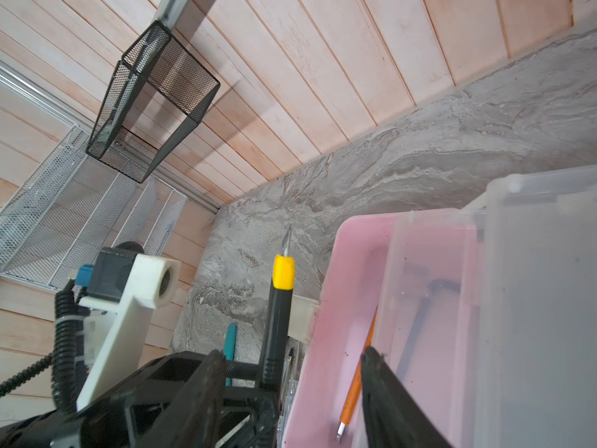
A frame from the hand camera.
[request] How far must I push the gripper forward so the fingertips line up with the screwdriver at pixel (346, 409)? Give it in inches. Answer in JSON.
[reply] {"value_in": 4.0}
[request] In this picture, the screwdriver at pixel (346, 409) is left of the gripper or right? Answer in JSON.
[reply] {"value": "right"}
